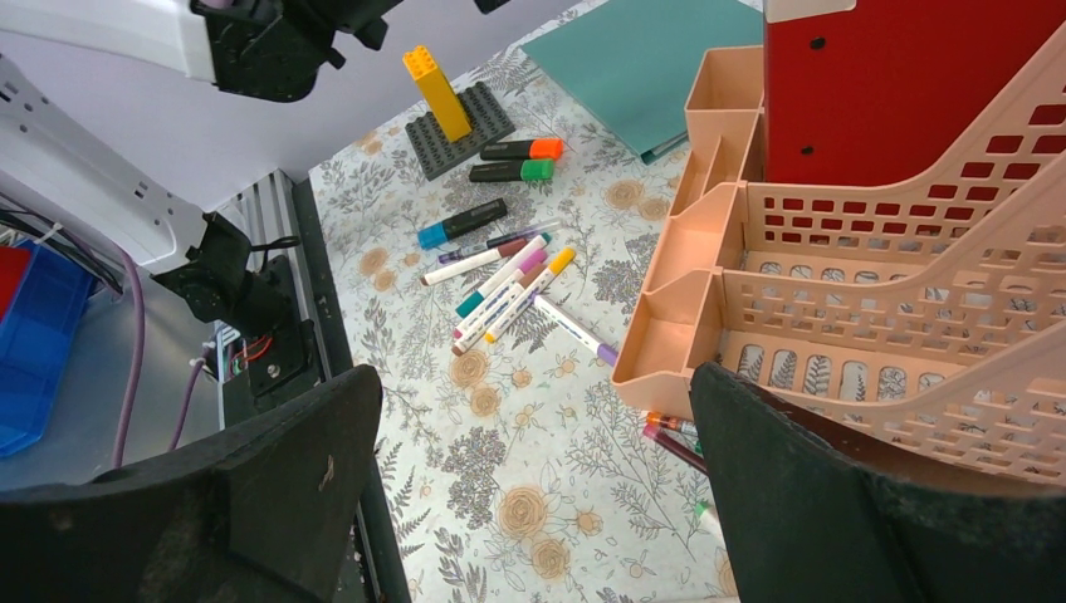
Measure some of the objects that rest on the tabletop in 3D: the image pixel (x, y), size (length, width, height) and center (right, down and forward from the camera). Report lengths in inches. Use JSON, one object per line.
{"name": "blue highlighter", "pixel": [463, 222], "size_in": [4.1, 0.8, 0.7], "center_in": [-3.1, -3.3, 24.1]}

